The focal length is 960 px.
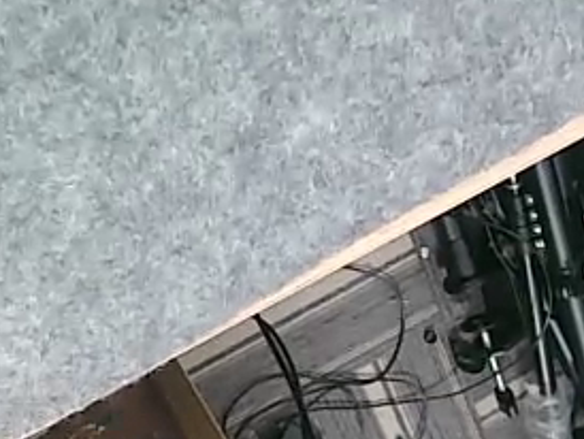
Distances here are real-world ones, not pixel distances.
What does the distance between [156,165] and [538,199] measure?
99.2 centimetres

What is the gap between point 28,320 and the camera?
24.6cm

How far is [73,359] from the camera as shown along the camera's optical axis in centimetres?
25.2

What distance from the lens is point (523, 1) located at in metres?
0.278

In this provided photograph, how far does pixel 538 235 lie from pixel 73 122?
3.395 feet

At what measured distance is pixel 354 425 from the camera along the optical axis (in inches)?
50.97

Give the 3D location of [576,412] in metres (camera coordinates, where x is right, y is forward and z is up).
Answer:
(0.396, 1.340, -0.269)

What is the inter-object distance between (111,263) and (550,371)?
1.156 meters

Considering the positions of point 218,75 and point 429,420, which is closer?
point 218,75

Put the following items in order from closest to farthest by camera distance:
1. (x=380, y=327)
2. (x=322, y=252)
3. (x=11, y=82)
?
(x=11, y=82) → (x=322, y=252) → (x=380, y=327)

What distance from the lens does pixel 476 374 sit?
4.395 ft

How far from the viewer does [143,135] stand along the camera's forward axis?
248mm

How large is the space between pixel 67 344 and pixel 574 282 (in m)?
1.065

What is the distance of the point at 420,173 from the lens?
0.918ft

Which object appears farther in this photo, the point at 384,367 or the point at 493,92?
the point at 384,367

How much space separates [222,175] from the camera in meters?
0.258

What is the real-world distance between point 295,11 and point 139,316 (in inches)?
3.54

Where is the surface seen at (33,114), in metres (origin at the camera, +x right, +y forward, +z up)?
(-0.063, 0.236, 0.026)

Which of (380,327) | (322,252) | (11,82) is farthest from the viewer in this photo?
(380,327)

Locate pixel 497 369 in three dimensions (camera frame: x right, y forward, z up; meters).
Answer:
(0.282, 1.319, -0.206)

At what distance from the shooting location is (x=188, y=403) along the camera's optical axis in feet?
1.592

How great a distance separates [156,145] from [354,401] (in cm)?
107.8
